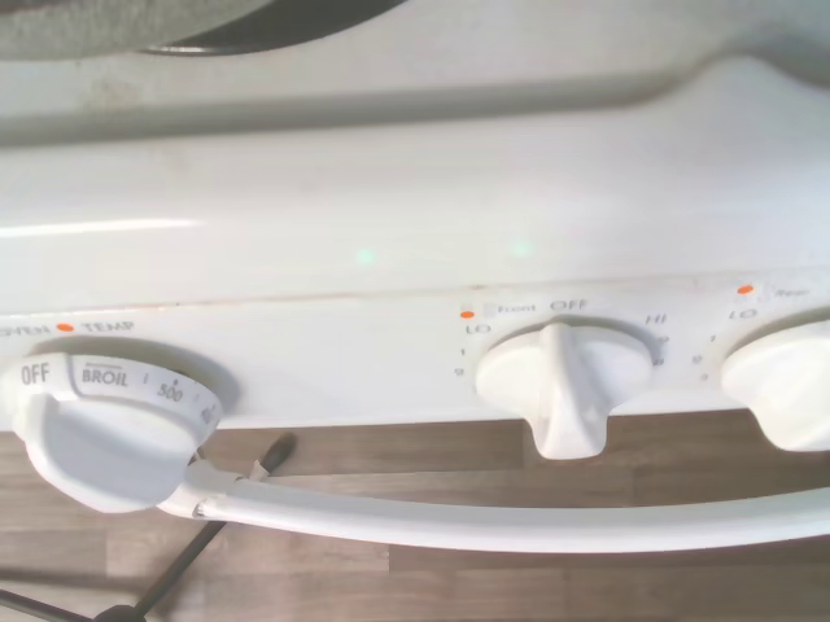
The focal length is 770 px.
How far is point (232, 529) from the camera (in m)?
1.108
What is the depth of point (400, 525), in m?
0.311
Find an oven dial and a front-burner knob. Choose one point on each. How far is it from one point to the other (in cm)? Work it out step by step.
Oven dial: pixel (97, 436), depth ~ 21.0 cm
Front-burner knob: pixel (567, 384), depth ~ 20.0 cm
Gap across the image ~ 12.5 cm
Depth gap = 21.0 - 20.0 = 1.0 cm
Distance = sqrt(gap across the image**2 + depth gap**2) = sqrt(12.5**2 + 1.0**2) = 12.5 cm
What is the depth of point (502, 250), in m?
0.179
